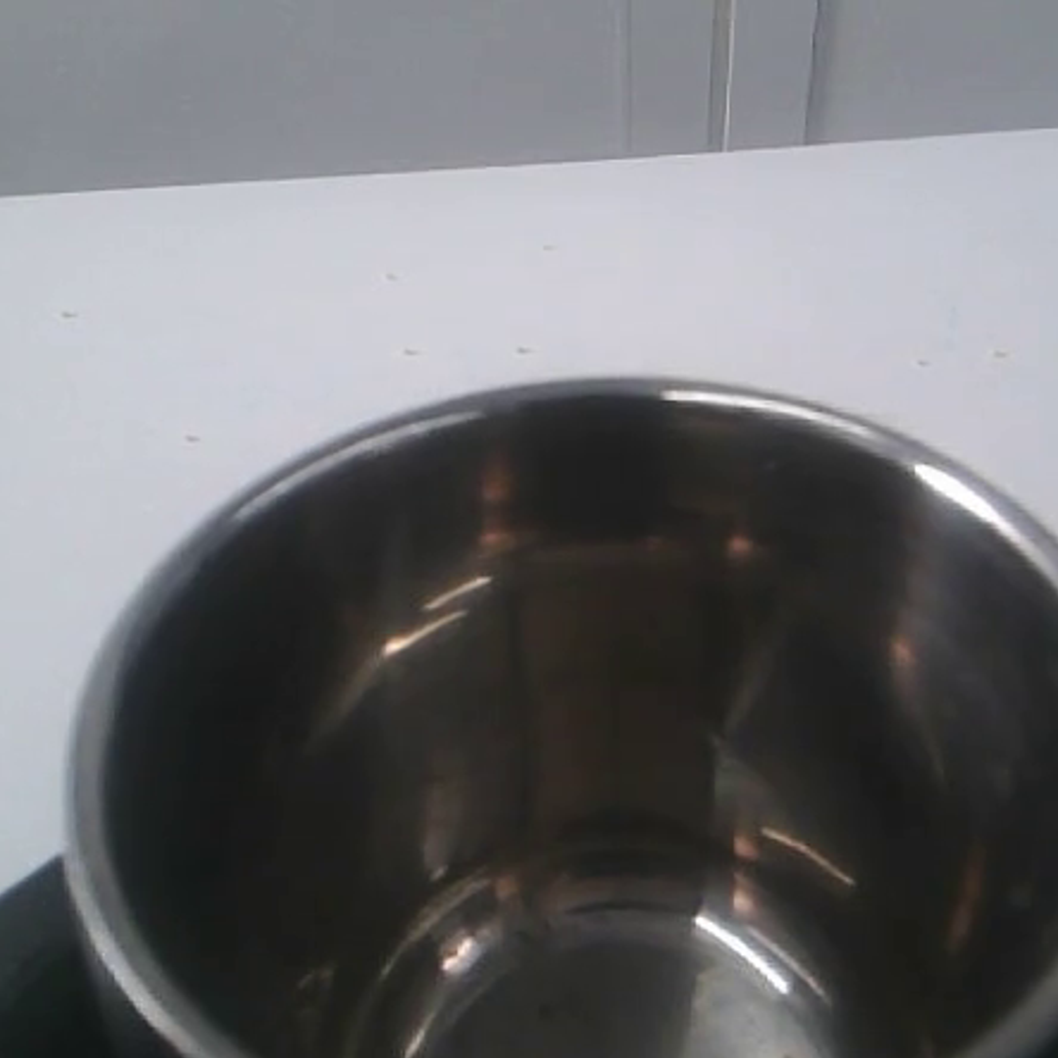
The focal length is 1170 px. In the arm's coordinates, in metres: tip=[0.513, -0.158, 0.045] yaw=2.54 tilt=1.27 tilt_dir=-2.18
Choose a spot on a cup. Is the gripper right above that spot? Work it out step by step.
Cup: at (620, 787)
Spot straight below the gripper: (621, 957)
Offset right in the picture ≈ -0.001 m
Offset up in the picture ≈ 0.009 m
Picture right, in the arm's axes = (cos(yaw), sin(yaw)) = (cos(2.54), sin(2.54)) = (-0.824, 0.566)
Picture up, in the arm's axes = (-sin(yaw), cos(yaw)) = (-0.566, -0.824)
Move = offset right × picture right + offset up × picture up = -0.001 × (-0.824, 0.566) + 0.009 × (-0.566, -0.824) = (-0.004, -0.008) m
New position = tip + move = (0.513, -0.158) + (-0.004, -0.008) = (0.509, -0.166) m
Distance to move = √((-0.004)² + (-0.008)²) = 0.009 m
Lined up (within 0.02 m)? 0.009 < 0.02, so yes
